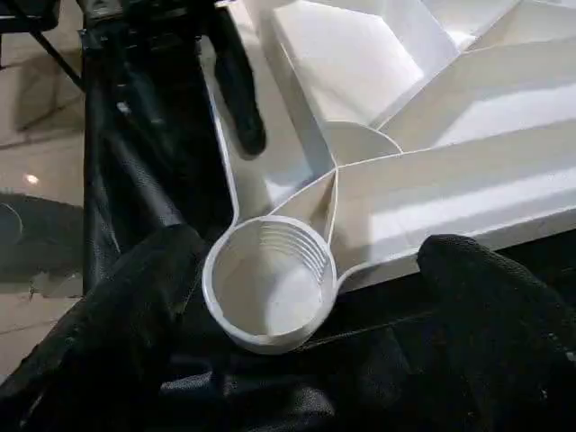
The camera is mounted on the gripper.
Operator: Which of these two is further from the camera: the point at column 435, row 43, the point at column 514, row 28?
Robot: the point at column 514, row 28
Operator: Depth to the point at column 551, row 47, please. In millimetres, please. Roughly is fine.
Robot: about 283 mm
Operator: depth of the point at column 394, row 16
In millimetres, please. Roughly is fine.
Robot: about 293 mm
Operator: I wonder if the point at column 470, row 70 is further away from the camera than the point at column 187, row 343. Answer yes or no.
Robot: yes
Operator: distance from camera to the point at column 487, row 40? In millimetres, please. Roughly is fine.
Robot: about 299 mm
